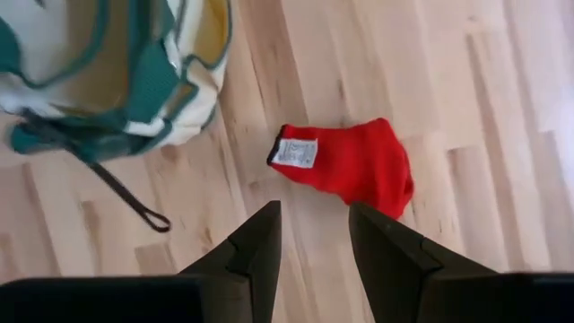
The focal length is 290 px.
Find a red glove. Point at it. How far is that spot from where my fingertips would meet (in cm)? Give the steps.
Where the fingertips would meet: pixel (321, 211), depth ≈ 10.9 cm
Red glove: pixel (354, 166), depth ≈ 25.1 cm
Forward = object depth - fingertip depth = 25.1 - 10.9 = 14.2 cm
Right of the fingertips ≈ 4.2 cm
Down from the fingertips ≈ -1.5 cm
Straight-line distance = √(forward² + right² + down²) = √(14.2² + 4.2² + (-1.5)²) = 14.9 cm
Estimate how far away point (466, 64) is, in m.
0.302
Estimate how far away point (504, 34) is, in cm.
29.9
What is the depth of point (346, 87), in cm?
30.6
